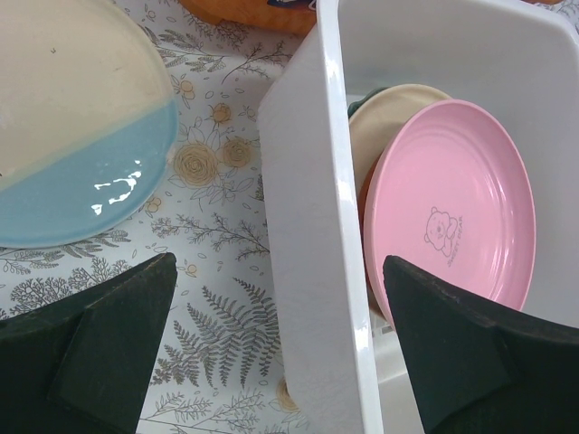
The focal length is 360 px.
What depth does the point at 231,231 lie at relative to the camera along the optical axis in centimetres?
32.9

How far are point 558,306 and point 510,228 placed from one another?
95mm

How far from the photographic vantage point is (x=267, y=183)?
0.310m

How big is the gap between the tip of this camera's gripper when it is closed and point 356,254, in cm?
5.3

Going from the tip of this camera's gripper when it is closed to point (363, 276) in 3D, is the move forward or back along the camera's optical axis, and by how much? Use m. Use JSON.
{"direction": "forward", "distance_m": 0.035}

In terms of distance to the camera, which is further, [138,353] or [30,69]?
[30,69]

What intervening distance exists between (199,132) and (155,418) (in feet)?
0.811

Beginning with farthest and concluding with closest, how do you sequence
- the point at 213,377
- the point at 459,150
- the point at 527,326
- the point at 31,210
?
1. the point at 213,377
2. the point at 459,150
3. the point at 31,210
4. the point at 527,326

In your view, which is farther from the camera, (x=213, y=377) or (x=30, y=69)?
(x=213, y=377)

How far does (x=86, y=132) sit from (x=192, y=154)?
8.5cm

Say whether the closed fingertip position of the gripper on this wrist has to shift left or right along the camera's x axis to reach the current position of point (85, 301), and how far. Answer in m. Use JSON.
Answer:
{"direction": "left", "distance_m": 0.050}

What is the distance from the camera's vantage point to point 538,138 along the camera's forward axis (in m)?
0.331

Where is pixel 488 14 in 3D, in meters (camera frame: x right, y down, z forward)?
(0.152, -0.152, 0.259)

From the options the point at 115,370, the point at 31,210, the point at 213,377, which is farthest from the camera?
the point at 213,377

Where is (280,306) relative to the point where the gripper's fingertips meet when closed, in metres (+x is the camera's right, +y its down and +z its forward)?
(0.000, 0.057, 0.158)

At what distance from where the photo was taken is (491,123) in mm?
284

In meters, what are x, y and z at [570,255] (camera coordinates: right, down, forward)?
(0.264, 0.032, 0.321)

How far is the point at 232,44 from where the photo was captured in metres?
0.341

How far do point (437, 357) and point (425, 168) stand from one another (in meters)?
0.203

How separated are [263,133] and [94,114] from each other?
138mm

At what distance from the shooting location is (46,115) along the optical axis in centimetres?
26.9

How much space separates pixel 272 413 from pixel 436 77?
36.7cm

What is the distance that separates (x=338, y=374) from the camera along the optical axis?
20.9cm

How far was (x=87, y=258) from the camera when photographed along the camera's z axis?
276mm

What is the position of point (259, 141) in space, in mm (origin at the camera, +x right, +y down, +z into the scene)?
(-23, -77, 348)

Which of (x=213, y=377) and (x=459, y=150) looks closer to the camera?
(x=459, y=150)

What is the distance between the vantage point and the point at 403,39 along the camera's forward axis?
0.896 feet
